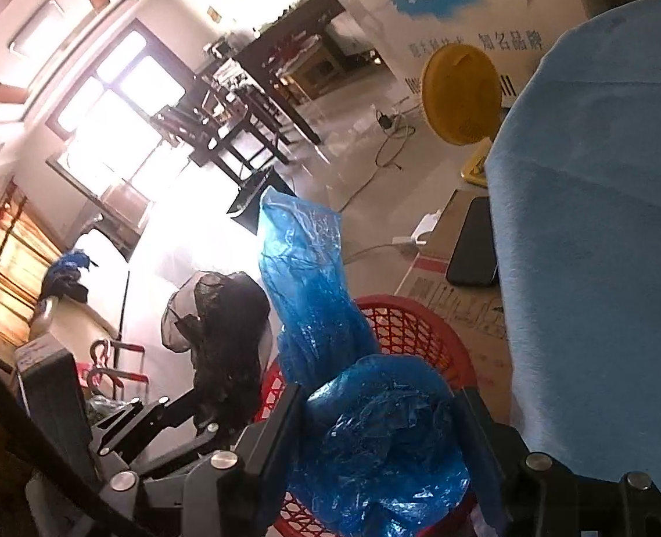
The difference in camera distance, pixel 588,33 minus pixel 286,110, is -1778mm.
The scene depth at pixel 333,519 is 97mm.
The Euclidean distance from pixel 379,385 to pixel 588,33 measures 488mm.
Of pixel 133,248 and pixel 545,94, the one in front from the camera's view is pixel 545,94.
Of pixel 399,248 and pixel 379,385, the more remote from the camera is pixel 399,248.
